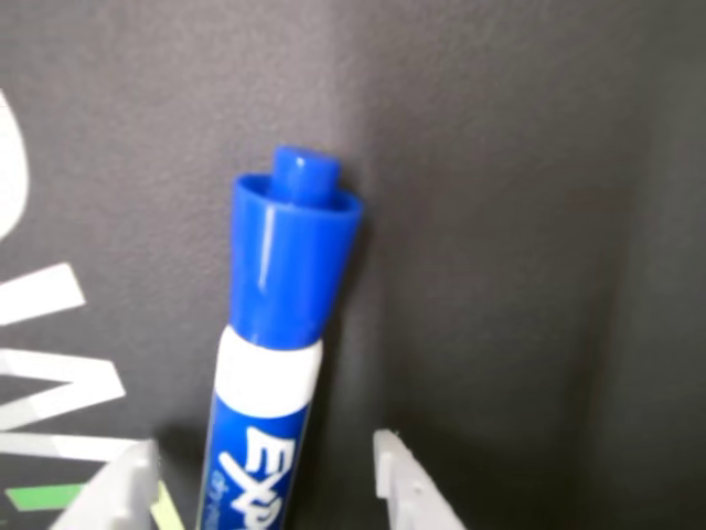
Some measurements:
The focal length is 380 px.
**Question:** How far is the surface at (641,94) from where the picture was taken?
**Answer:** 6.1 centimetres

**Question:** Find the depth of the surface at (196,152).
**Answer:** 6.0 centimetres

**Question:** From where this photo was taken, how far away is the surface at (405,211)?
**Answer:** 6.7 centimetres

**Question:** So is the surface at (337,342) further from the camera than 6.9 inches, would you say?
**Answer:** no

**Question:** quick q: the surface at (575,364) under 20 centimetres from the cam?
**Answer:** yes

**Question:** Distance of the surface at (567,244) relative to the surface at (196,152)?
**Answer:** 6.7 centimetres

